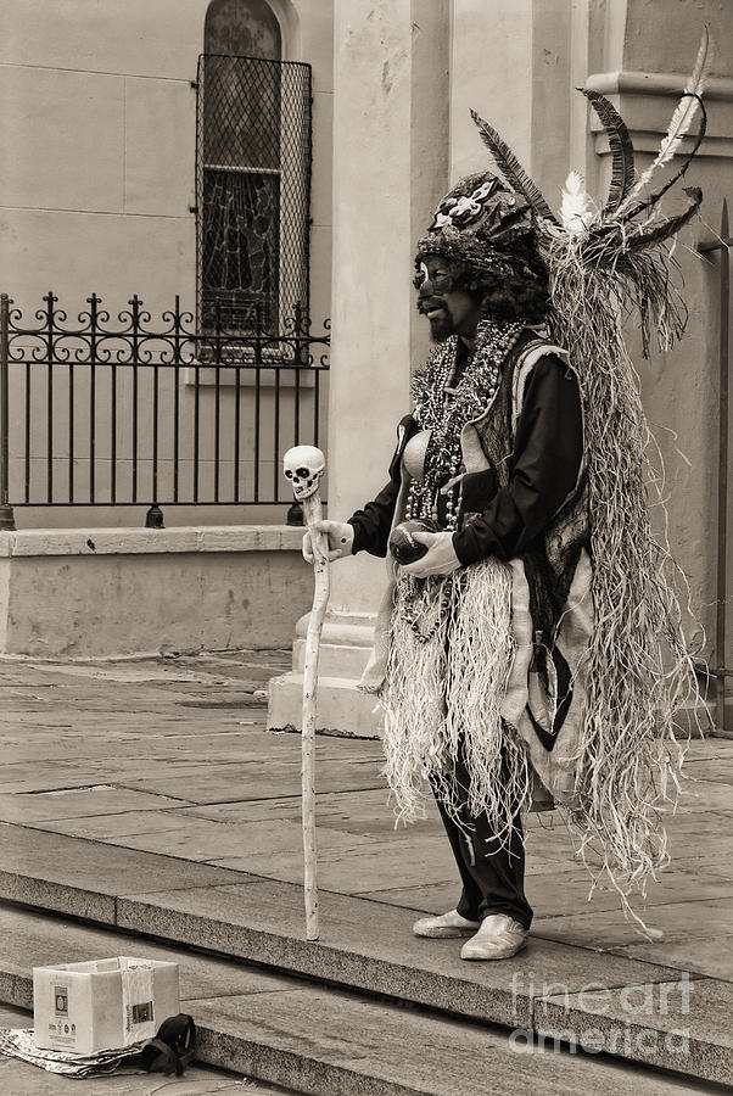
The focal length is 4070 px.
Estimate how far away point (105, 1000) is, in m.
9.789
